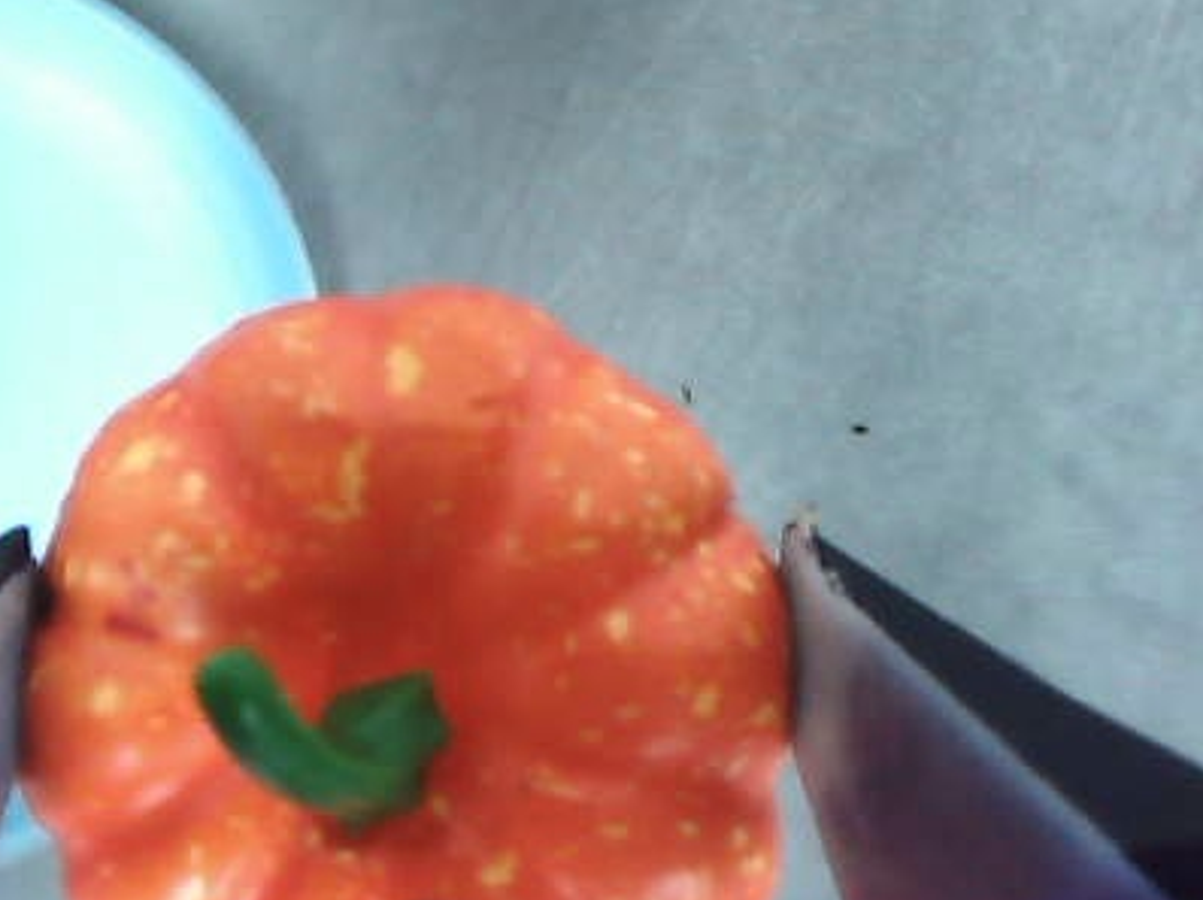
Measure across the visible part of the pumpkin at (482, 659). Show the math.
Real size ≈ 6.9 cm
Edge pixels: (34, 659), (786, 659)
Apparent size = 786 - 34 = 752 px
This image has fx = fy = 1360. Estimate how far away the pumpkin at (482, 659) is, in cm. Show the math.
Distance from the camera = focal length · real size / apparent size = 1360 · 6.9 / 752 = 12.5 cm
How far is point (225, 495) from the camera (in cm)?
12.1
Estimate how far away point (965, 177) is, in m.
0.397
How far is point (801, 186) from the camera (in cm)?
38.2
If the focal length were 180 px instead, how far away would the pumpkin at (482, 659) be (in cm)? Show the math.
Distance from the camera = focal length · real size / apparent size = 180 · 6.9 / 752 = 1.7 cm
